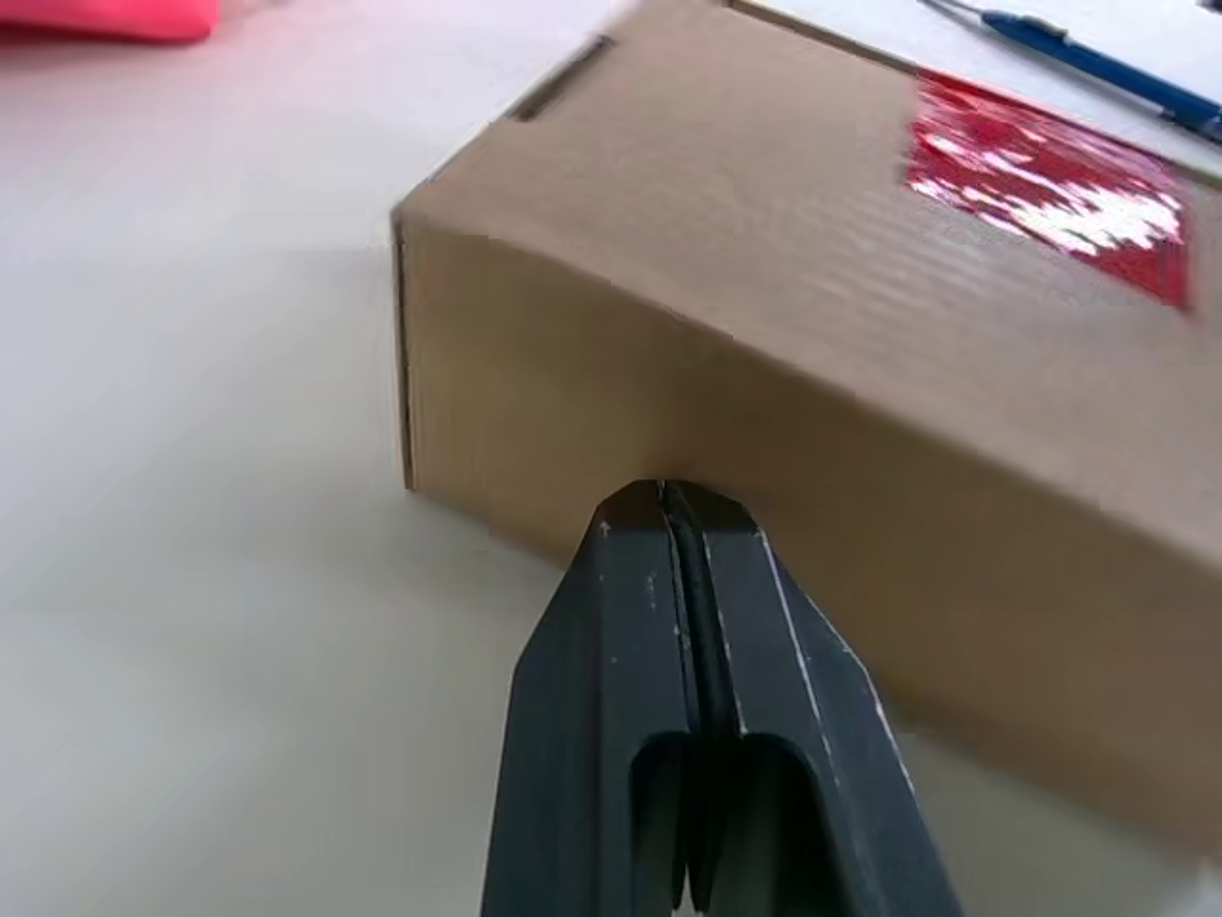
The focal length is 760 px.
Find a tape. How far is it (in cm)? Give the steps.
Location: (1049, 176)
Opposite edges: (913, 120), (1184, 242)
Size in the image = √((1184 − 913)² + (242 − 120)²) = 297 px
Physical size ≈ 4.6 cm
Depth = focal length × physical size ÷ size in the image = 760 × 4.6 ÷ 297 = 11.8 cm
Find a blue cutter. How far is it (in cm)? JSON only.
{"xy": [1072, 52], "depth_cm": 30.0}
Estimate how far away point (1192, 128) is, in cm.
28.2
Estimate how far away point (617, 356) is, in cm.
8.7
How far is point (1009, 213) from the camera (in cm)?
11.3
